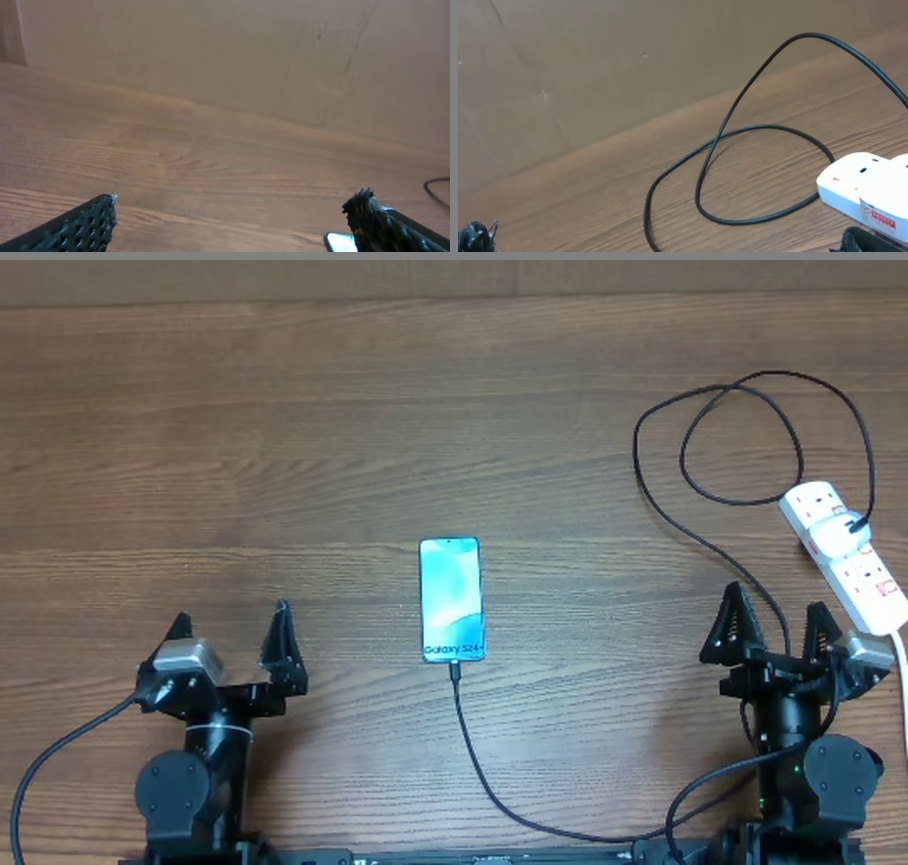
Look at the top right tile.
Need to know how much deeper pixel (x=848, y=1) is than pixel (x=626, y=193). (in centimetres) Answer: 13.9
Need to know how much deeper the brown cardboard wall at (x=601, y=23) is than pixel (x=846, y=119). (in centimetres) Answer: 13.1
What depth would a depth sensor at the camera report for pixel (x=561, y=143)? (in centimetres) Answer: 64.7
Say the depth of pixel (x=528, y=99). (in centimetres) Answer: 60.7
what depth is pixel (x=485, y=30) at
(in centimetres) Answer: 55.4
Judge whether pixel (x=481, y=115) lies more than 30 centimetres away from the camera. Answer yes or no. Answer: yes
